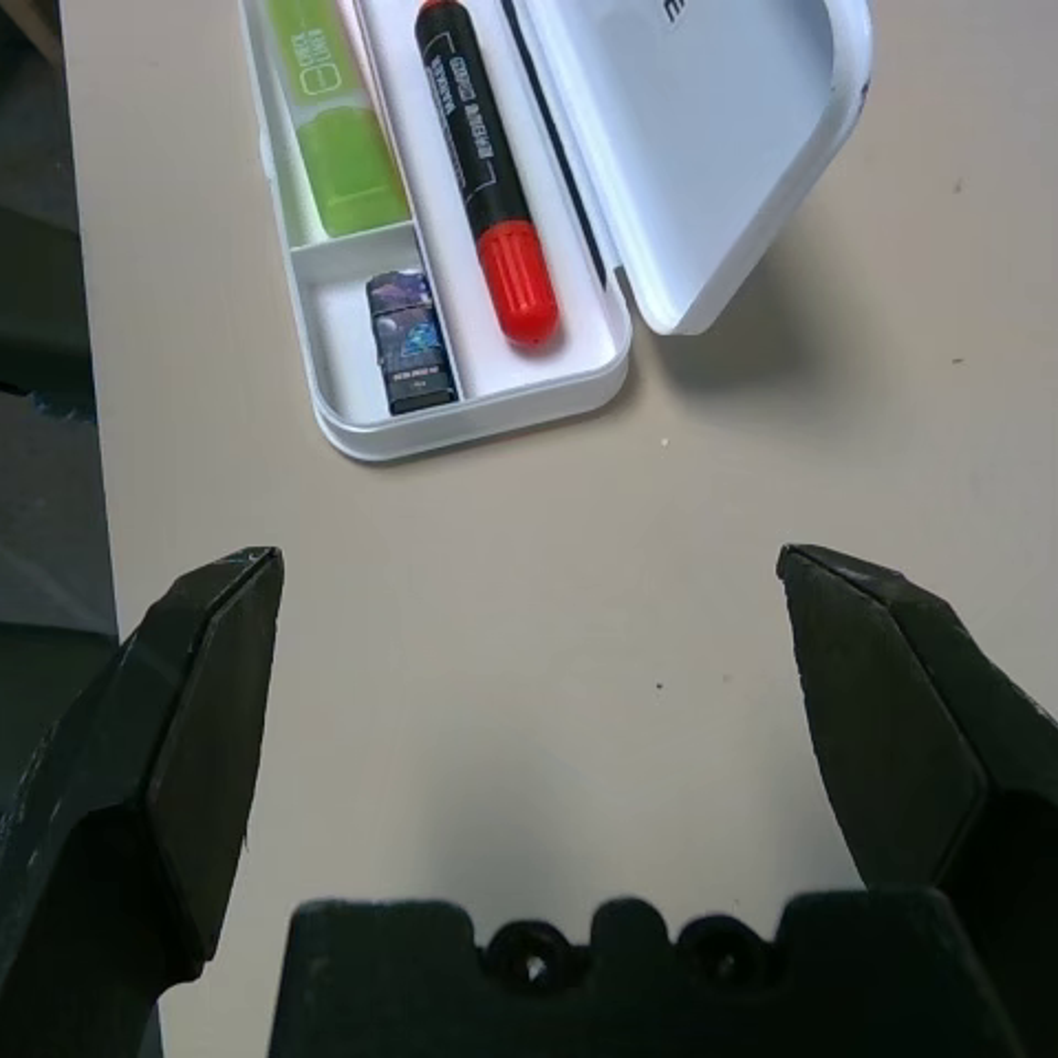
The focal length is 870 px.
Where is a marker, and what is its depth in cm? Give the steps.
Pixel: (499, 210)
Edge pixels: (458, 179), (513, 163)
Size in the image = sqrt((513 - 458)**2 + (179 - 163)**2) = 57 px
Physical size ~ 1.6 cm
Depth = focal length * physical size / size in the image = 870 * 1.6 / 57 = 24.4 cm
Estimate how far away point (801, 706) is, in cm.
19.8
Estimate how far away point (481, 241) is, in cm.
23.7
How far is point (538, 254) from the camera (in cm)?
23.5
